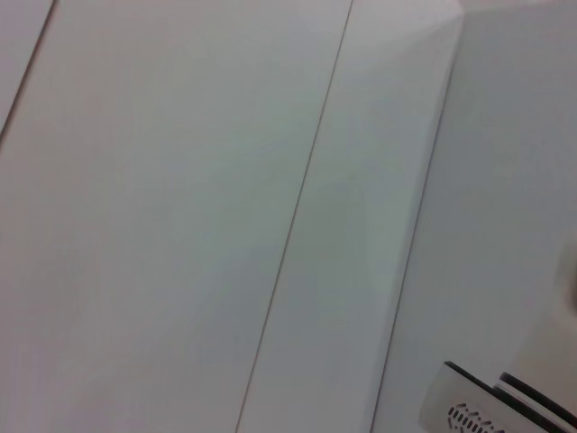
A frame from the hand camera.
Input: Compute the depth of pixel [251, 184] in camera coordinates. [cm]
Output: Close to 66.8 cm.
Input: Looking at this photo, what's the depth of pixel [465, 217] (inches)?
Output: Depth: 39.2 in.
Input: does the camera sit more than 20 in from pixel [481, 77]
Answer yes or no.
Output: yes
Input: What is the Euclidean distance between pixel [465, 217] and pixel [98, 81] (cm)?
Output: About 71.6 cm.
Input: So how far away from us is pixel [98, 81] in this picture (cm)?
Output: Estimated at 49.4 cm.
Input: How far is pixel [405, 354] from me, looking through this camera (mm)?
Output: I'd estimate 991 mm.
